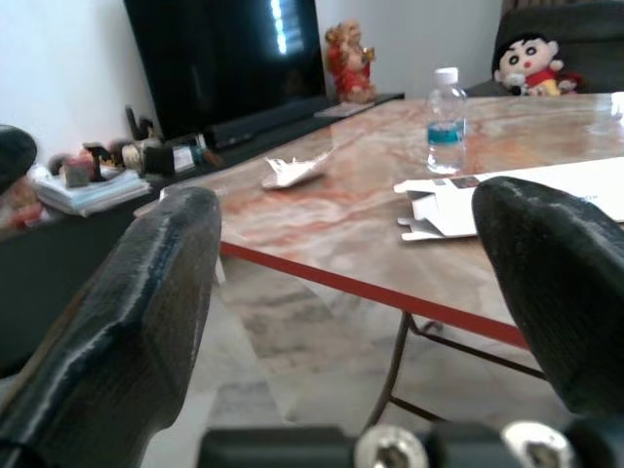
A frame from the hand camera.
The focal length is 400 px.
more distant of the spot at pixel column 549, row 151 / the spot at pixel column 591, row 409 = spot at pixel column 549, row 151
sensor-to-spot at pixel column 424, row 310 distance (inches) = 12.1
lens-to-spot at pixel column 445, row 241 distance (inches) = 15.0
